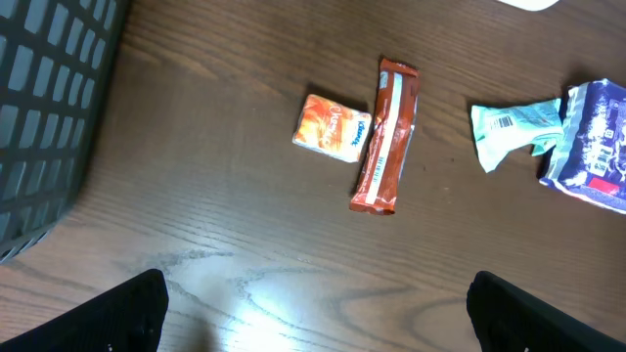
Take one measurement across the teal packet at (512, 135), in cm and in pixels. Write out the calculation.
Actual size ≈ 9.8 cm
Opposite edges: (474, 139), (563, 131)
Size in pixels = √((563 - 474)² + (139 - 131)²) = 89 px
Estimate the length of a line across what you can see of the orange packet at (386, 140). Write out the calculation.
Actual size ≈ 17.2 cm
Opposite edges: (371, 213), (403, 65)
Size in pixels = √((403 - 371)² + (213 - 65)²) = 151 px
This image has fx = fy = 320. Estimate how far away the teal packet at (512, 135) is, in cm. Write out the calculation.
Depth = focal length × actual size / size in pixels = 320 × 9.8 / 89 = 35.2 cm
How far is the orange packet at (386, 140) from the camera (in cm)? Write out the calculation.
Depth = focal length × actual size / size in pixels = 320 × 17.2 / 151 = 36.5 cm
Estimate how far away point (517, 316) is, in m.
0.074
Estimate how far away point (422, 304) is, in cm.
39.3
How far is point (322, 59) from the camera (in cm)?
35.8
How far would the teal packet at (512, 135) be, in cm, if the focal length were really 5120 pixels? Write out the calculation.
Depth = focal length × actual size / size in pixels = 5120 × 9.8 / 89 = 563.8 cm
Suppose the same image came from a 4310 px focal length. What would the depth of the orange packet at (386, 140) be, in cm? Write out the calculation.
Depth = focal length × actual size / size in pixels = 4310 × 17.2 / 151 = 490.9 cm
